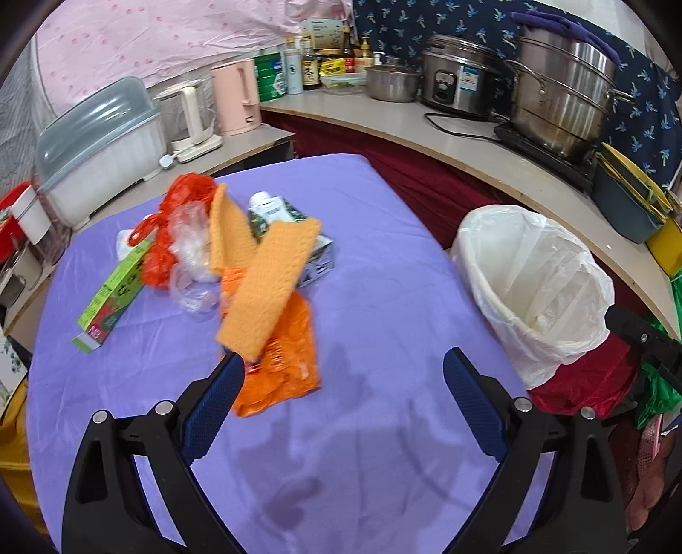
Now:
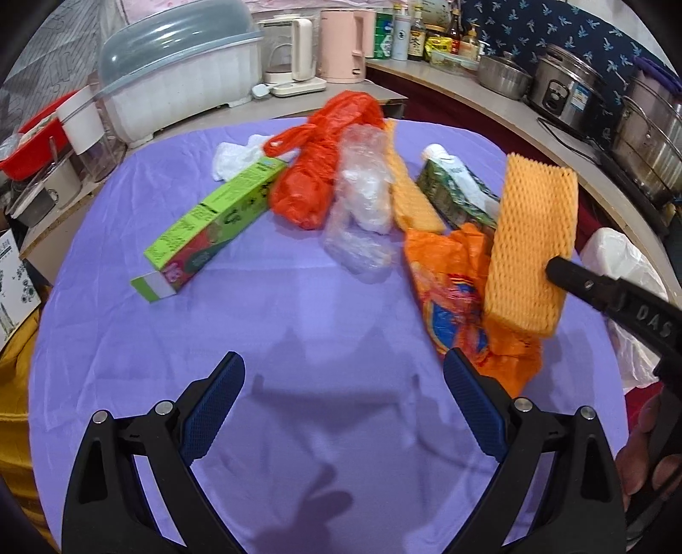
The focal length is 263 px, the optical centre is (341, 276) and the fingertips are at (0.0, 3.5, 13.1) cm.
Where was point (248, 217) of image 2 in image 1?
[135, 288]
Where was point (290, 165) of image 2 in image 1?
[152, 245]
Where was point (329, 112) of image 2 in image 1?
[170, 197]
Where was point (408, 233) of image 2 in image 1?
[224, 275]
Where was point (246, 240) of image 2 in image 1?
[136, 303]
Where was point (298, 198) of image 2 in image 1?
[151, 272]
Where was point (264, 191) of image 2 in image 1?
[140, 267]
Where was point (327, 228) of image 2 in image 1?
[171, 288]
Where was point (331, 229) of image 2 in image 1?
[172, 289]
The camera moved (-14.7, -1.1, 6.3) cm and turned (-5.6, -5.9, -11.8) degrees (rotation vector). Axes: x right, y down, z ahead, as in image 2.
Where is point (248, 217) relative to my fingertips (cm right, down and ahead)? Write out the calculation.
Match in image 1: (135, 288)
Lens distortion: too large to triangulate
Estimated depth ≈ 21.7 cm
Right of the camera ≈ -8.3 cm
Down from the camera ≈ -5.2 cm
From the fingertips = (right, down, depth) - fingertips = (-8.3, -5.2, 21.7) - (0.0, 3.5, 13.1) = (-8.3, -8.7, 8.6) cm
Between the fingers? no
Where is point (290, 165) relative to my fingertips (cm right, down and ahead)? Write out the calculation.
Match in image 1: (152, 245)
Lens distortion: too large to triangulate
Estimated depth ≈ 21.2 cm
Right of the camera ≈ -4.5 cm
Down from the camera ≈ -9.7 cm
From the fingertips = (right, down, depth) - fingertips = (-4.5, -9.7, 21.2) - (0.0, 3.5, 13.1) = (-4.5, -13.2, 8.1) cm
Between the fingers? no
